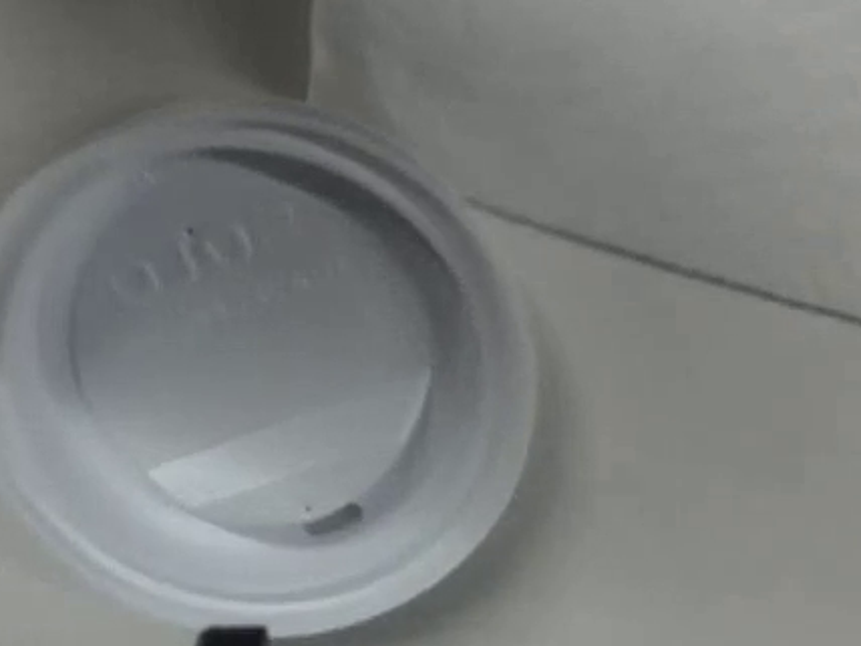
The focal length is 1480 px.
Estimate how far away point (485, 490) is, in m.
0.254
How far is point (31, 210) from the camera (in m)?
0.237
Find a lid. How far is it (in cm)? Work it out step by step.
Location: (248, 351)
Endpoints: (127, 130), (370, 616)
Apparent size = √((370 − 127)² + (616 − 130)²) = 543 px
Actual size ≈ 9.1 cm
Distance from the camera = focal length × actual size ÷ apparent size = 1480 × 9.1 ÷ 543 = 24.8 cm
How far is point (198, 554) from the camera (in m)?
0.268
